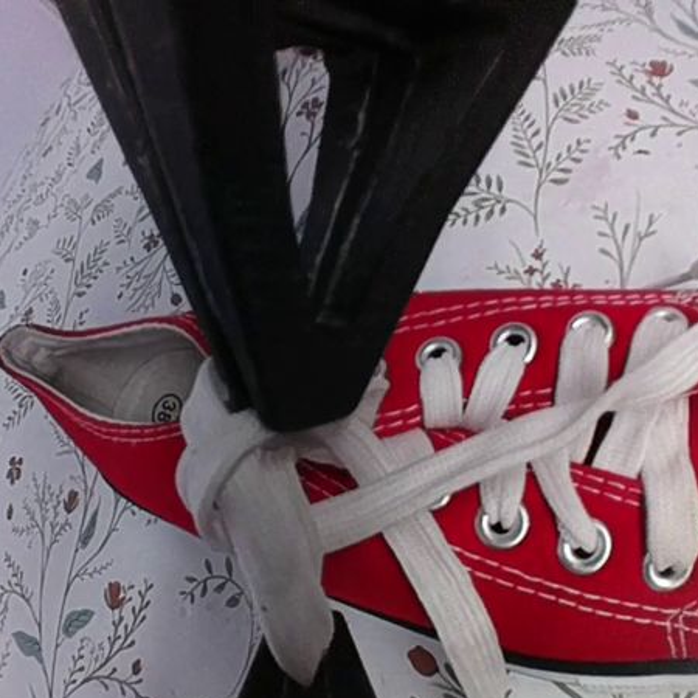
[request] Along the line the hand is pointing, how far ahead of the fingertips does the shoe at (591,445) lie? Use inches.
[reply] 0.4 inches
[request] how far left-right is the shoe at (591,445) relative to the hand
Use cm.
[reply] Right: 5.2 centimeters
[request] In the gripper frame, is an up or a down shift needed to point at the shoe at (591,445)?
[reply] Up
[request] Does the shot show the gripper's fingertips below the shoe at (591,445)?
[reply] Yes
